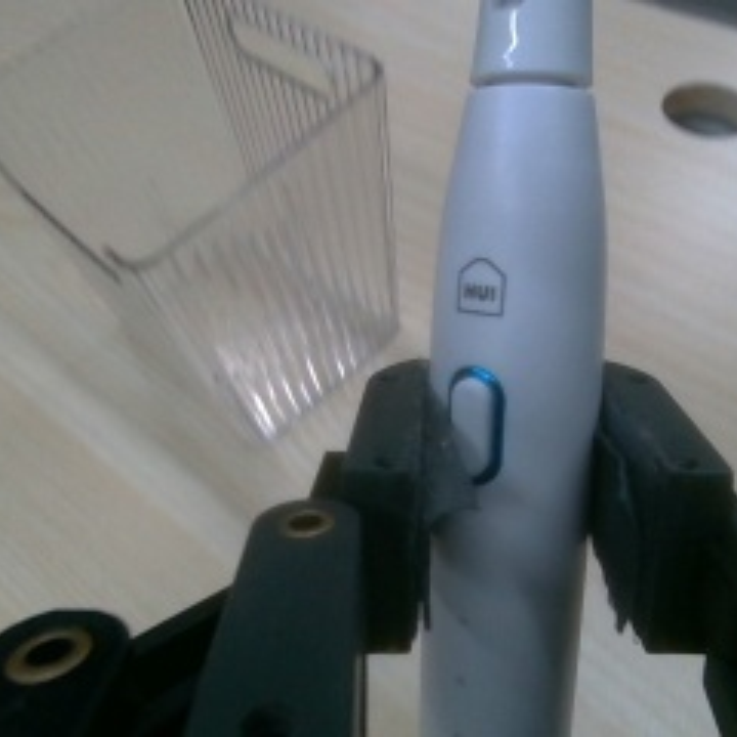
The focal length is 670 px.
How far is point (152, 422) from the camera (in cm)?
26.4
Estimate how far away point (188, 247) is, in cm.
16.2
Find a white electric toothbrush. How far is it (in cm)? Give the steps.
Location: (520, 268)
Endpoints: (430, 366), (599, 370)
Size in pixels = sqrt((599 - 430)^2 + (370 - 366)^2) = 169 px
Real size ≈ 2.3 cm
Distance = focal length * real size / size in pixels = 670 * 2.3 / 169 = 9.1 cm
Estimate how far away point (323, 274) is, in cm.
21.0
